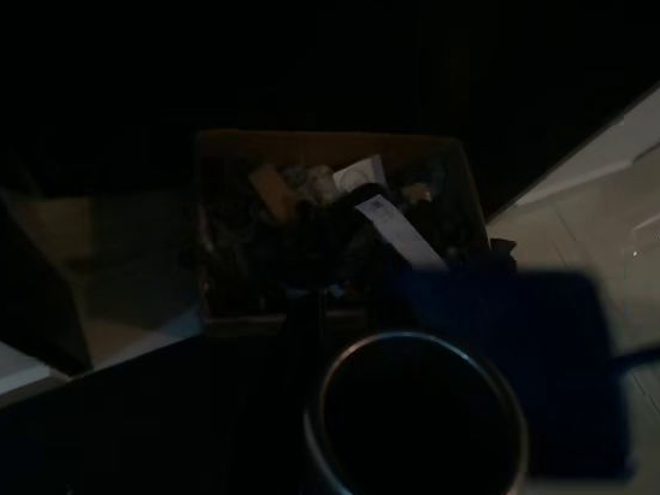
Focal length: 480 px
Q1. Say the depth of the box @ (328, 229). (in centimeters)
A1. That's 64.9 centimeters.

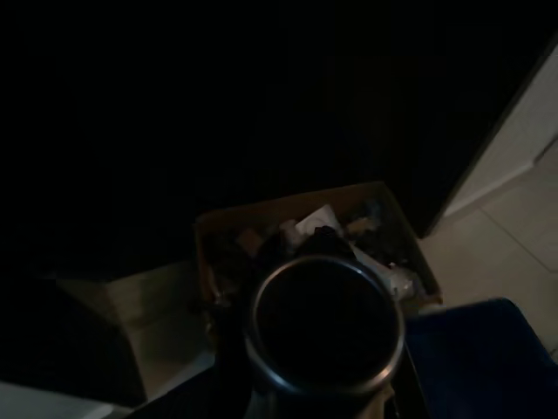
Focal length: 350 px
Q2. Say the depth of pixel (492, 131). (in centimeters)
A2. That's 57.8 centimeters.

